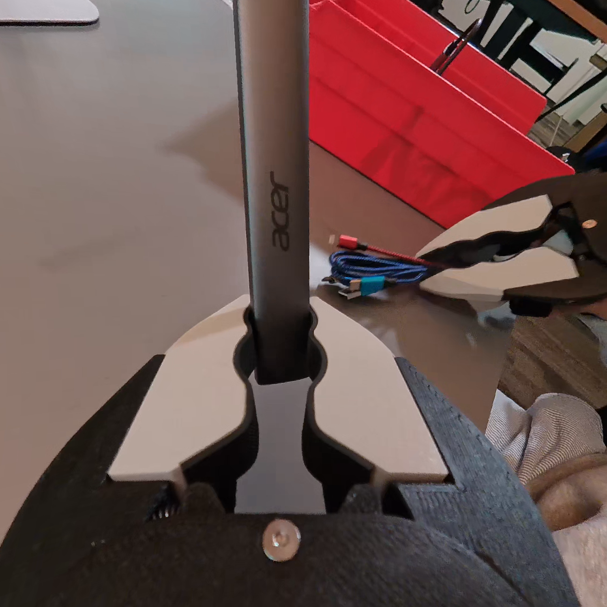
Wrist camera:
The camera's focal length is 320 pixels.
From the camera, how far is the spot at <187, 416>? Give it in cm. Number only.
7.2
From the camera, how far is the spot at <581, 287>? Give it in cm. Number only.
20.8
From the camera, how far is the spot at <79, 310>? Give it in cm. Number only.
15.8
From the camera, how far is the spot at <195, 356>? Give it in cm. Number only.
9.1
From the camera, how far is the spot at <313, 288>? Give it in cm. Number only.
23.5
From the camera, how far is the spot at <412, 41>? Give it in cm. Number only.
42.3
